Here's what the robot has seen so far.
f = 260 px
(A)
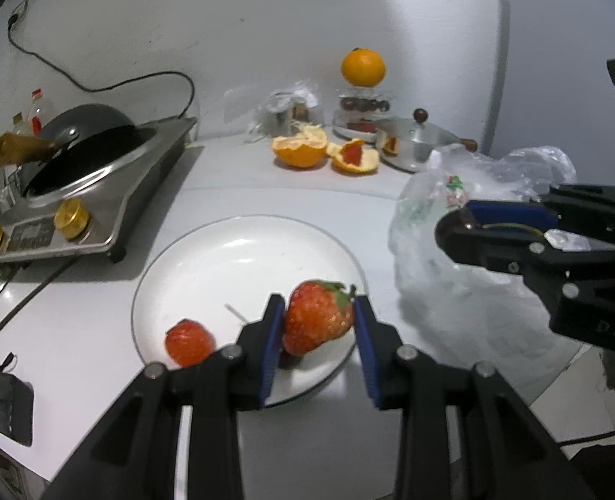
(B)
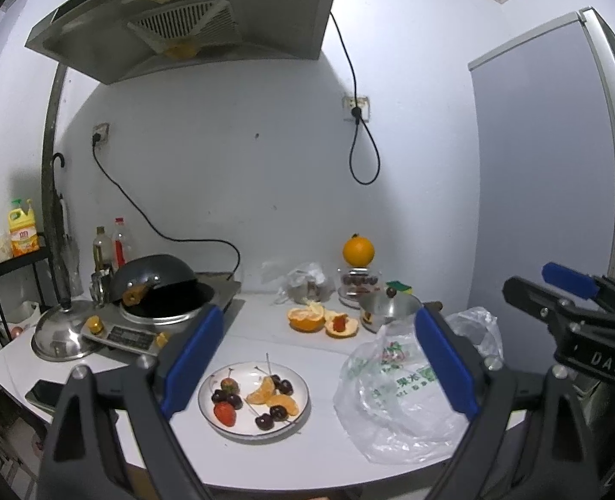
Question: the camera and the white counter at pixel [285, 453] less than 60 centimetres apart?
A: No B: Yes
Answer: B

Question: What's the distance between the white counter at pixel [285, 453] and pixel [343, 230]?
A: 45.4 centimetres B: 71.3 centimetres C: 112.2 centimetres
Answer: B

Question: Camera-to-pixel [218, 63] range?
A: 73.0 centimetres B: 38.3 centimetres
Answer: A

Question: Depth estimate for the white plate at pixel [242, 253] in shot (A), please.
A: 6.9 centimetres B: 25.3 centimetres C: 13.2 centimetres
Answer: B

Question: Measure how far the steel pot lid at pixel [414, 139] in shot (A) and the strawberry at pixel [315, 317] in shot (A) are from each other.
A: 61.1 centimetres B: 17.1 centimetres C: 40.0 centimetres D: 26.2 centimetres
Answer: C

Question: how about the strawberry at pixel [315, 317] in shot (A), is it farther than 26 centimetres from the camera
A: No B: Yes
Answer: A

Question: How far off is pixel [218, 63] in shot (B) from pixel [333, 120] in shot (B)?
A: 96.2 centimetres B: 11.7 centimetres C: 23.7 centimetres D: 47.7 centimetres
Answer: D

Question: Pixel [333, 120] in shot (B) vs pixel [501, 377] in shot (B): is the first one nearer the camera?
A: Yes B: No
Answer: B

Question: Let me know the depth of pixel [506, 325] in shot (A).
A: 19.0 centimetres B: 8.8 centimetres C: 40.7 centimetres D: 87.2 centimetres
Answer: A

